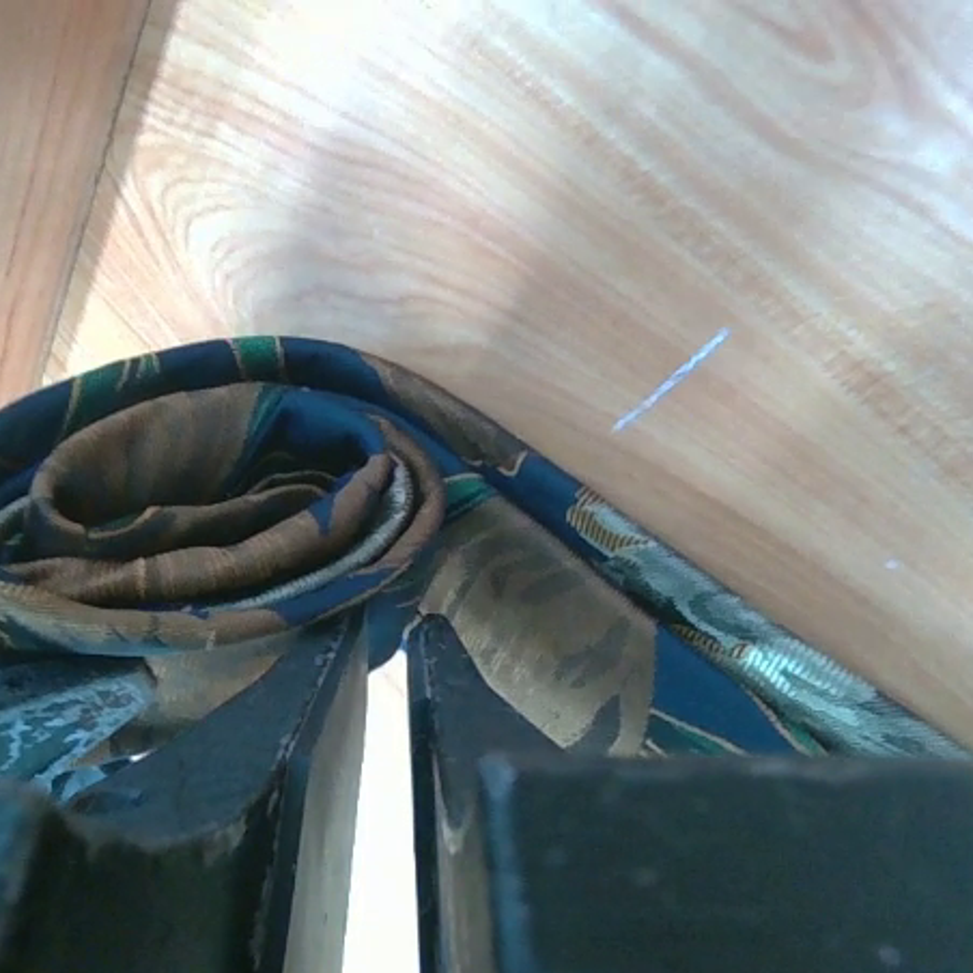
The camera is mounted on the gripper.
Compute the depth of the fabric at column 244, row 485 in camera coordinates. Use millimetres.
139 millimeters
Camera view: the fabric left or right of the gripper?
Left
